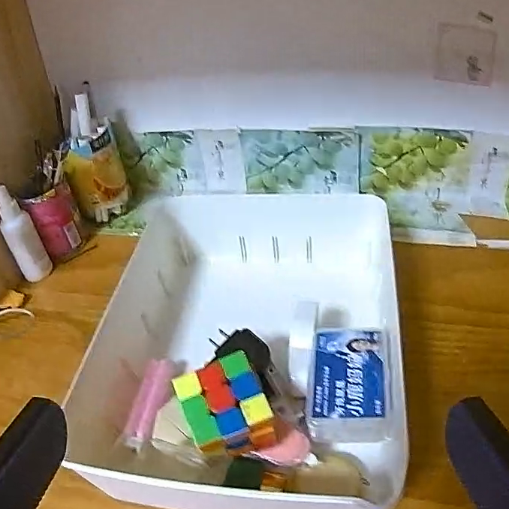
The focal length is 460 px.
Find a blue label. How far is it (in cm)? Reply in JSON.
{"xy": [347, 376], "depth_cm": 33.6}
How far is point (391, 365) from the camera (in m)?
0.328
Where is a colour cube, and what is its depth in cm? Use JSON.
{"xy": [227, 410], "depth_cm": 29.8}
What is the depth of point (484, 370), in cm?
39.5
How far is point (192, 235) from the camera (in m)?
0.538
